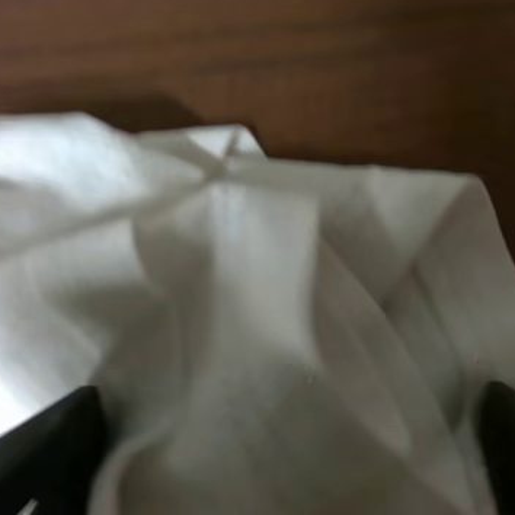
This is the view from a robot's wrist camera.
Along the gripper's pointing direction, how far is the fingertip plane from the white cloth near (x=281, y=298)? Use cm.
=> 0.7 cm
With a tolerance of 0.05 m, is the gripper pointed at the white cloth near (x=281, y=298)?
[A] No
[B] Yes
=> [B] Yes
